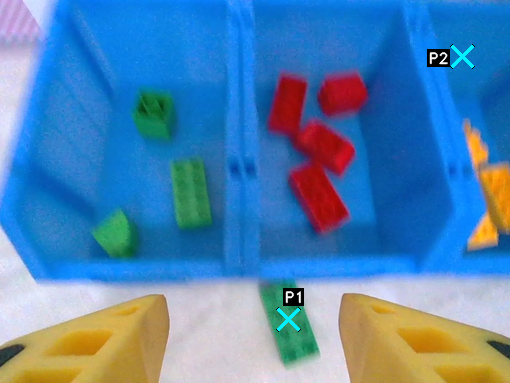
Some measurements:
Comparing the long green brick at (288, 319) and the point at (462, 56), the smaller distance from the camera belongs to the long green brick at (288, 319).
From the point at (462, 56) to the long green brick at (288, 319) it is 32 centimetres.
